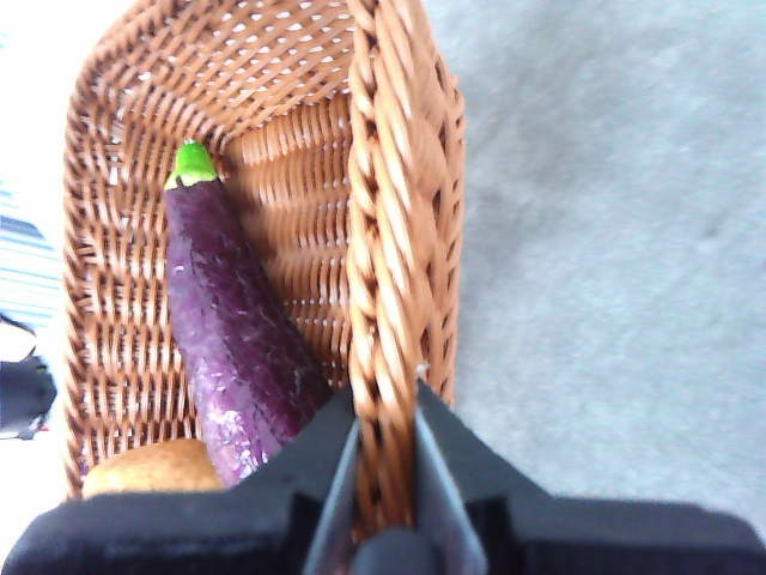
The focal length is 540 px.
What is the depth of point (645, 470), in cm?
22.5
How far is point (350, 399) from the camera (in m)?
0.116
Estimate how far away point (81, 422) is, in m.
0.220
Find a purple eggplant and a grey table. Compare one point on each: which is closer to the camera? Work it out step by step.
Purple eggplant: pixel (233, 337), depth ≈ 19.5 cm
Grey table: pixel (599, 240), depth ≈ 24.8 cm
Compare the depths: 19.5 < 24.8
Closer to the camera: purple eggplant
